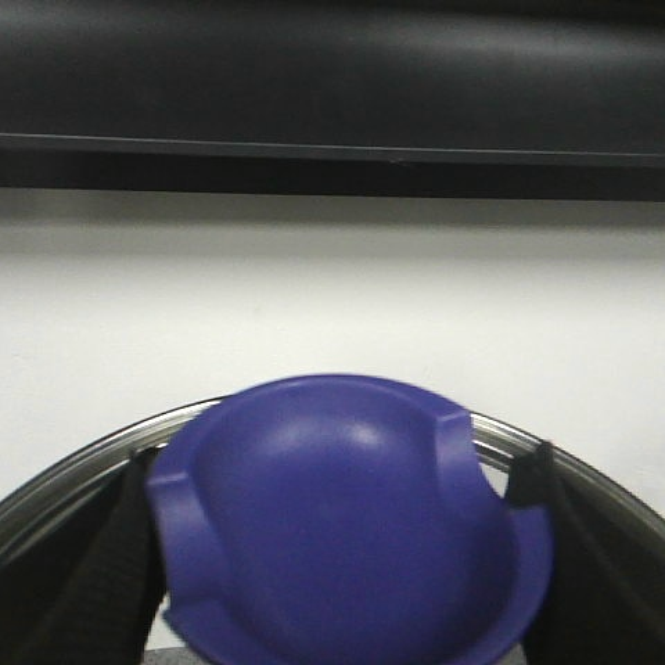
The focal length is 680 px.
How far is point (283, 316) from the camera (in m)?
0.39
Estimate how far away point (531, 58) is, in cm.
34.2
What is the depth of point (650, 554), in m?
0.08
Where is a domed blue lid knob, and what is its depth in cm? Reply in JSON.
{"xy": [335, 532], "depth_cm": 11.0}
